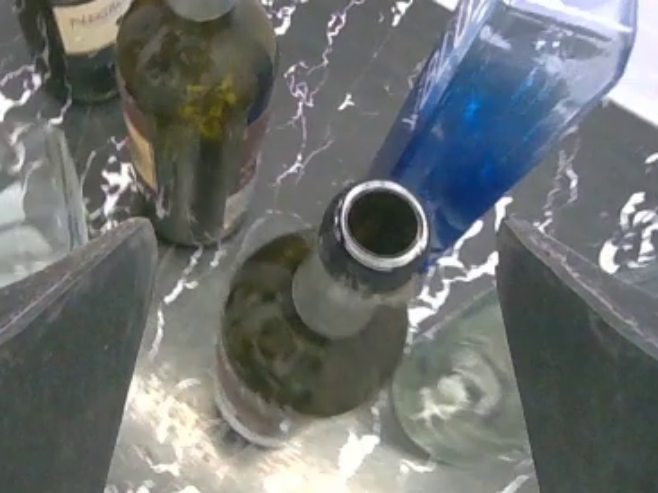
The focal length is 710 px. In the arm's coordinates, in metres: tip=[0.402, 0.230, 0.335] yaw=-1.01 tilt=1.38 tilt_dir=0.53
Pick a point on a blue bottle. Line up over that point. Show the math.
Blue bottle: at (531, 56)
Where the gripper would land: (265, 361)
Gap right in the picture ≈ 0.090 m
Gap up in the picture ≈ 0.103 m
Picture right, in the arm's axes = (cos(yaw), sin(yaw)) = (cos(-1.01), sin(-1.01)) = (0.532, -0.847)
Picture up, in the arm's axes = (-sin(yaw), cos(yaw)) = (0.847, 0.532)
Move = gap right · picture right + gap up · picture up = 0.090 · (0.532, -0.847) + 0.103 · (0.847, 0.532) = (0.135, -0.021) m
New position = tip + move = (0.402, 0.230) + (0.135, -0.021) = (0.537, 0.209) m
Distance to move = √(0.135² + (-0.021)²) = 0.137 m
Lined up before moving (within 0.02 m)? 0.137 ≥ 0.02, so no
